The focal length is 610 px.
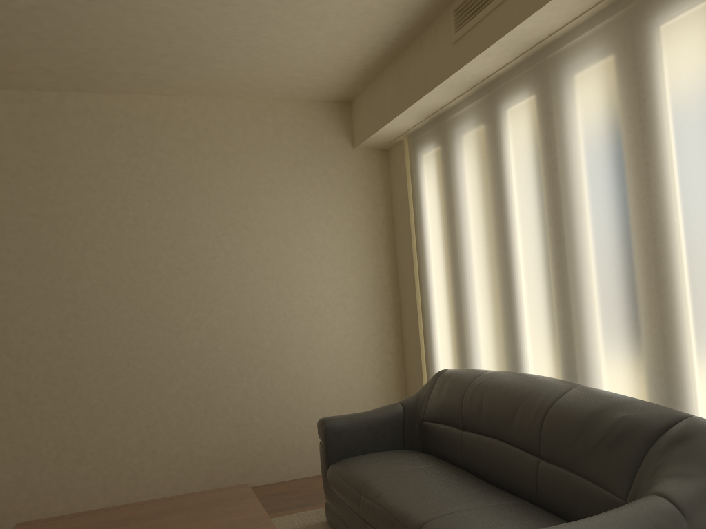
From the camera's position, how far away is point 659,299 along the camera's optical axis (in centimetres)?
254

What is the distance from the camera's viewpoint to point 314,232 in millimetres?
4933

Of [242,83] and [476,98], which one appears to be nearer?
[476,98]

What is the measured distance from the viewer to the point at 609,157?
109 inches

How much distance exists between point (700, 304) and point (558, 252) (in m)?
0.85

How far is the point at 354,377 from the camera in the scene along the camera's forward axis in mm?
4954

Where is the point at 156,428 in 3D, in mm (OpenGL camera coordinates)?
(-1423, -1188, -4437)

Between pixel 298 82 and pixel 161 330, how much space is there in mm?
2099

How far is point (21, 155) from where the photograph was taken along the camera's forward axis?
4270 millimetres

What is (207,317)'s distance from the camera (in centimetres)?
461

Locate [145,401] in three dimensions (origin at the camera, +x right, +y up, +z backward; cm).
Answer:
(-150, -99, -442)

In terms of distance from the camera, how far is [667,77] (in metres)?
2.44

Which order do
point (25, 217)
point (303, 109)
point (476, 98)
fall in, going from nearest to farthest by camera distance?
point (476, 98), point (25, 217), point (303, 109)

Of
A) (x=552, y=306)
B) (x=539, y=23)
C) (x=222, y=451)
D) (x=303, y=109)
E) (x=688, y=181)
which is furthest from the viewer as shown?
(x=303, y=109)

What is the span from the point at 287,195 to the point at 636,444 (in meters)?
3.30

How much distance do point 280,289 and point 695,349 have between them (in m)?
3.08

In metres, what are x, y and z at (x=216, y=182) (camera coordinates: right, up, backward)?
(-1.05, 0.63, -4.70)

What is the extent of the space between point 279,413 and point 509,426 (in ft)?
7.53

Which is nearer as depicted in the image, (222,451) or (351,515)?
(351,515)

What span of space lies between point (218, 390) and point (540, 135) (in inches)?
115

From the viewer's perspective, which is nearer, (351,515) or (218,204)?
(351,515)

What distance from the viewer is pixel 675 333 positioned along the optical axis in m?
2.47

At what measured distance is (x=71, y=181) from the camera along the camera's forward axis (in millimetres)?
4367
